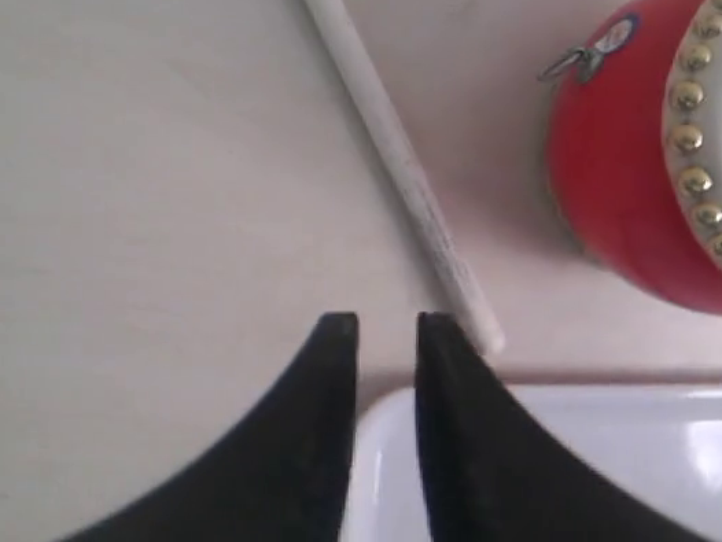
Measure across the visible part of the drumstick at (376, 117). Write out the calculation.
True span ≈ 1.5 cm
Endpoints: (363, 124), (394, 109)
Apparent span = √((394 − 363)² + (124 − 109)²) = 34 px
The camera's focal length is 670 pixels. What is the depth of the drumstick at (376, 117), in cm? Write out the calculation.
Distance = focal length × true span / apparent span = 670 × 1.5 / 34 = 29.6 cm
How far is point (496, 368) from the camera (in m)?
0.30
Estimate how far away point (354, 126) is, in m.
0.29
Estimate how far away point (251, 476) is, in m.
0.07
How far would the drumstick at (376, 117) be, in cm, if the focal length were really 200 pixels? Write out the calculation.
Distance = focal length × true span / apparent span = 200 × 1.5 / 34 = 8.8 cm
